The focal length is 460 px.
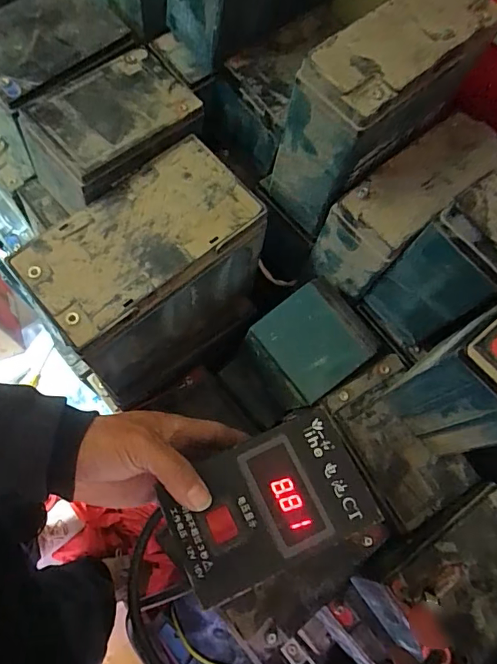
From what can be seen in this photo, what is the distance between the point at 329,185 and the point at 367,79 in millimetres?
92

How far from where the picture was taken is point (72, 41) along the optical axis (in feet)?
1.48

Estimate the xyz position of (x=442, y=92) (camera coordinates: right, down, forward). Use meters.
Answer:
(0.176, -0.218, 0.446)

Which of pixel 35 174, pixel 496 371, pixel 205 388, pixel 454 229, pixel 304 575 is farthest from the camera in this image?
pixel 205 388

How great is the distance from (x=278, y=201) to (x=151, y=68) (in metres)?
0.18

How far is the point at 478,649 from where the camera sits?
14.52 inches

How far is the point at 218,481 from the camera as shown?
0.34 meters

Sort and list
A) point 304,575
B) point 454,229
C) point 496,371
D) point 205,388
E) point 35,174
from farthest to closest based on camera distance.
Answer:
point 205,388 > point 35,174 > point 304,575 > point 454,229 > point 496,371

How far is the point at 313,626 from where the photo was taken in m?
0.57

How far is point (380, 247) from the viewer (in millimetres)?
423

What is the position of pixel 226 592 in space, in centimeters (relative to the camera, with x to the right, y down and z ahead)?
(-1.6, 18.1, 30.7)

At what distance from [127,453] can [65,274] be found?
0.18 meters

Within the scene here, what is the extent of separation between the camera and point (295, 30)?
49.4cm

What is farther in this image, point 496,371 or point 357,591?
point 357,591

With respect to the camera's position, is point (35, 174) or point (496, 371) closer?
point (496, 371)

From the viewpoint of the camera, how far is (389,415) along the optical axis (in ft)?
1.50

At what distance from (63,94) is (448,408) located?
0.44 meters

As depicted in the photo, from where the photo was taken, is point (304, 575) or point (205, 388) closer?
point (304, 575)

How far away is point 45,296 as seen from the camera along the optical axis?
0.40 m

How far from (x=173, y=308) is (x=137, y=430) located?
6.69 inches

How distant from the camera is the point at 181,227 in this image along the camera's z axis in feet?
1.41

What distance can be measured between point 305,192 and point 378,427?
243 mm

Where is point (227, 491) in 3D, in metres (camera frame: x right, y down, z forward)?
(-0.016, 0.119, 0.333)
